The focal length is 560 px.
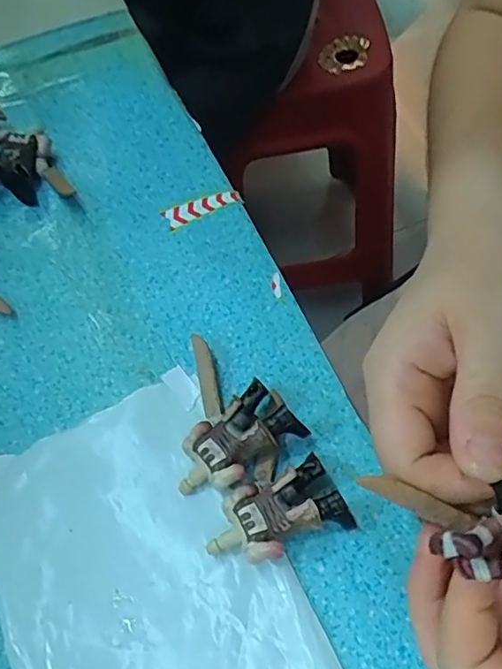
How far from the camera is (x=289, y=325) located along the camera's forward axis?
300mm

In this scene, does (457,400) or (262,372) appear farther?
(262,372)

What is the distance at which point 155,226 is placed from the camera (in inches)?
13.57

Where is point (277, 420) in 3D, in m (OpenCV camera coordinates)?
(0.012, 0.039, 0.249)

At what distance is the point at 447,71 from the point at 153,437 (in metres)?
0.269

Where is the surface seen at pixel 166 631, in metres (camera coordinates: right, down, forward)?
(-0.035, 0.123, 0.223)

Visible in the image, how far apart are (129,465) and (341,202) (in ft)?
4.018

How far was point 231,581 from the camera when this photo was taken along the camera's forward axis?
0.756ft

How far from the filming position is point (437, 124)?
319 millimetres

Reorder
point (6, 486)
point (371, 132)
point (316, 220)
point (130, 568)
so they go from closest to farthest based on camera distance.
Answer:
point (130, 568), point (6, 486), point (371, 132), point (316, 220)

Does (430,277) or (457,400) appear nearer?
(457,400)

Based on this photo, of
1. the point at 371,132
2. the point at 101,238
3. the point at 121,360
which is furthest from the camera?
the point at 371,132

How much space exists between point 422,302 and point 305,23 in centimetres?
67.3

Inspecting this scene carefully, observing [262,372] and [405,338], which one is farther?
[262,372]

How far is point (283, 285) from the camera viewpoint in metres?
0.315

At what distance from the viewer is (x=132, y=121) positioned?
39.1 centimetres

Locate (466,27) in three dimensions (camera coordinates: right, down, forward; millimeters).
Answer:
(129, -181, 353)

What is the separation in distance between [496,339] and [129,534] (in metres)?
0.173

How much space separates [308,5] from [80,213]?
536mm

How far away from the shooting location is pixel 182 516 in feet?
0.816

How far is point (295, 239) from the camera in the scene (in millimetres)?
1348

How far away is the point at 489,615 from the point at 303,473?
99 millimetres

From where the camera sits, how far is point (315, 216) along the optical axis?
135.9cm
